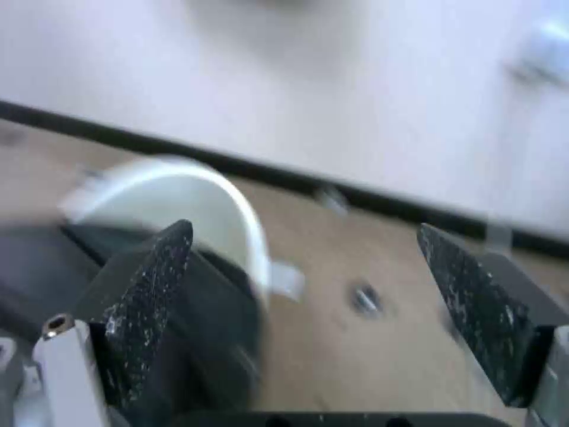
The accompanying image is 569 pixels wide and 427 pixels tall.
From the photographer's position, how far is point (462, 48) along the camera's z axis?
399 millimetres

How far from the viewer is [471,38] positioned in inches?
15.20

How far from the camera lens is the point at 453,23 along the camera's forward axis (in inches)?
15.10

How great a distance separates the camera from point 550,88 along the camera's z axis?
0.387 m

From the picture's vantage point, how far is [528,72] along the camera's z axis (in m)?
0.386

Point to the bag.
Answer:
[219, 297]

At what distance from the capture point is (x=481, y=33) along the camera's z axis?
0.379m

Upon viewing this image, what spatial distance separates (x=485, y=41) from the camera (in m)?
0.383

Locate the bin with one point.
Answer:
(237, 207)

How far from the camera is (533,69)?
381 mm
